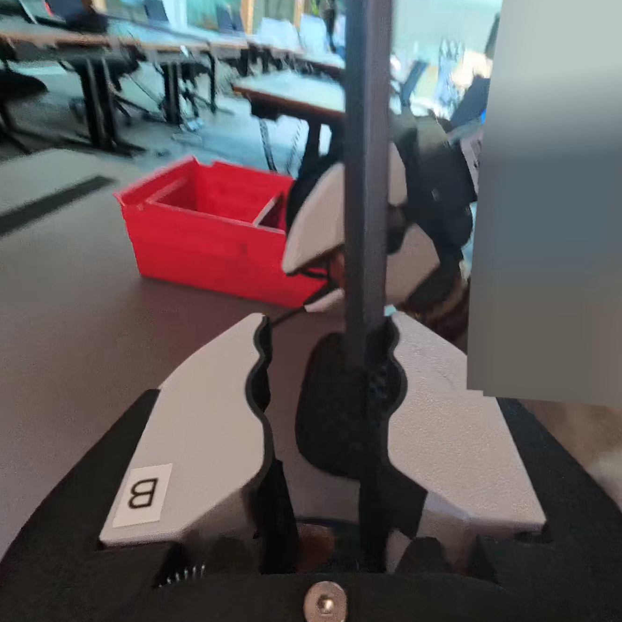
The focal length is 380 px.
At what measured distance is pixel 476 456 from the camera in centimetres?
7.0

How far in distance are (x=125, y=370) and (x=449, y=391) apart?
1.115ft

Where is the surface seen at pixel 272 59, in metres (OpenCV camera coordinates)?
(-0.435, -2.993, 4.933)

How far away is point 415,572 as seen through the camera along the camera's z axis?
2.03 inches

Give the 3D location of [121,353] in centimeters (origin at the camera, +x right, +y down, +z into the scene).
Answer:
(-18.2, 4.4, 37.3)

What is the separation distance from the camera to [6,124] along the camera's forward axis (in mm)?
2563

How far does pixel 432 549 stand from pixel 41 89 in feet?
10.850

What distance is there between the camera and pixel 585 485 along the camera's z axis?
6.3 cm

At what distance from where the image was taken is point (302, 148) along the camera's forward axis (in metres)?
4.110

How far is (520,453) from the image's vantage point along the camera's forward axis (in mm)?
70

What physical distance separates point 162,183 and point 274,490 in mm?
427

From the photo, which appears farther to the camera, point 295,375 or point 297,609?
point 295,375

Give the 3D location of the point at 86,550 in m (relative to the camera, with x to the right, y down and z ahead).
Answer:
(-0.035, 0.038, 0.058)

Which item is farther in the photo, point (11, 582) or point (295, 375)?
point (295, 375)

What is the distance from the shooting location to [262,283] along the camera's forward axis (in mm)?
466

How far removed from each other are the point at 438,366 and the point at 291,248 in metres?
0.075

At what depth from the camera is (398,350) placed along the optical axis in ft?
0.340

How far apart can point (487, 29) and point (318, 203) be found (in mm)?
5788

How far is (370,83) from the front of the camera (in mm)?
101

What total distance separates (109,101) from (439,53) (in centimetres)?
350.4
